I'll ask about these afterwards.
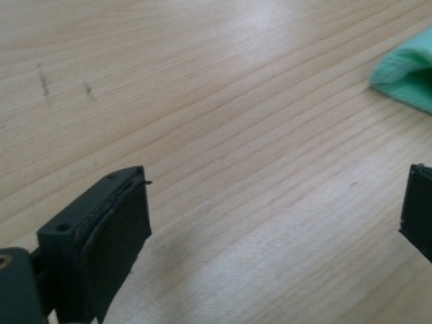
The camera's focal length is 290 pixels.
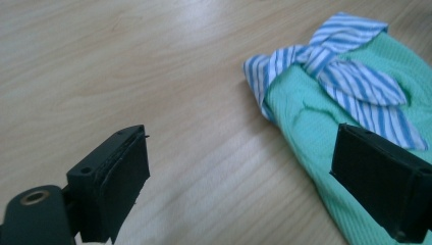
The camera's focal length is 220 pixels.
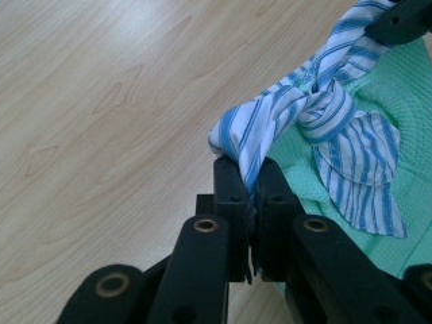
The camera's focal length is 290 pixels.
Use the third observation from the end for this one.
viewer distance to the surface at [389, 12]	18.3 cm.
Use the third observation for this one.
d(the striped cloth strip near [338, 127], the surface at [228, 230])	6.0 cm.
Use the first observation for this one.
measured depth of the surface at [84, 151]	14.9 cm.
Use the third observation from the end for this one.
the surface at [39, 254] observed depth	6.4 cm.
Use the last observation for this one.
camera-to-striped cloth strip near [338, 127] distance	10.4 cm.
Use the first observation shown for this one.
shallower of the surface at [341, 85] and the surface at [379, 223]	The surface at [379, 223].
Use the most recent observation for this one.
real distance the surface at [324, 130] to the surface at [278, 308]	12.2 cm.
